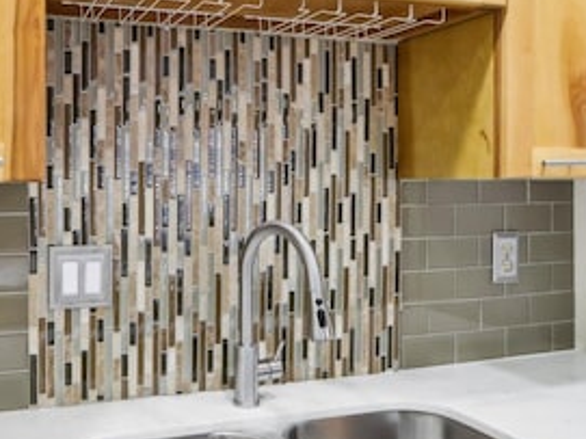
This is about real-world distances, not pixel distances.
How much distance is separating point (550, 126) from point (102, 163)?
0.84 m

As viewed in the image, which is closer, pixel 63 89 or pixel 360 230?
pixel 63 89

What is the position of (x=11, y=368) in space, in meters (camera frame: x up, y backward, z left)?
(-0.28, -1.30, 0.53)

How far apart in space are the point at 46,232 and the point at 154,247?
8.5 inches

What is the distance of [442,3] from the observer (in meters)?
1.28

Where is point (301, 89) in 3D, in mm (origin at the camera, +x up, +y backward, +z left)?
(279, -1532, -14)

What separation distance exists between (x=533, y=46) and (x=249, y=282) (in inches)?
26.7

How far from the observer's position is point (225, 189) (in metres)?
1.47

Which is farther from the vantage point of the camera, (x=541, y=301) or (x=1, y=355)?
(x=541, y=301)

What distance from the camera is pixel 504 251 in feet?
5.93

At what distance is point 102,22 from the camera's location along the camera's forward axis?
133cm

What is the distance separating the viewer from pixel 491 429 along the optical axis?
136cm

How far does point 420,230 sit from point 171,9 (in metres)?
0.78

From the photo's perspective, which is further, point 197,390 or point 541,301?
point 541,301

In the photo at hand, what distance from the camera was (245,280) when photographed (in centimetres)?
139

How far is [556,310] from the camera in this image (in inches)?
75.0

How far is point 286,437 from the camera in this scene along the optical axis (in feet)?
4.52

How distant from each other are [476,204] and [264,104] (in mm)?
595

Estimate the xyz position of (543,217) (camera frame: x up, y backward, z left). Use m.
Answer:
(0.01, -1.86, -0.60)

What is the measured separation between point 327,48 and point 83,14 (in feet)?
1.77

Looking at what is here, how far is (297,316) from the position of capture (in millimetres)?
1564
